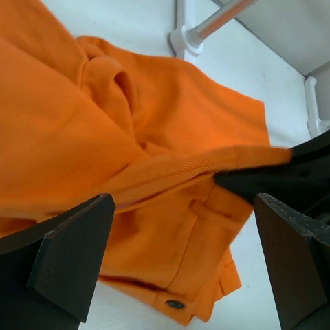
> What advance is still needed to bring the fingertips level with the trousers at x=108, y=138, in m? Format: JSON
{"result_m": 0.103}
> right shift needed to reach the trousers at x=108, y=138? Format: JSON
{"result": false}
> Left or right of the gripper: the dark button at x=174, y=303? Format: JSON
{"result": "left"}
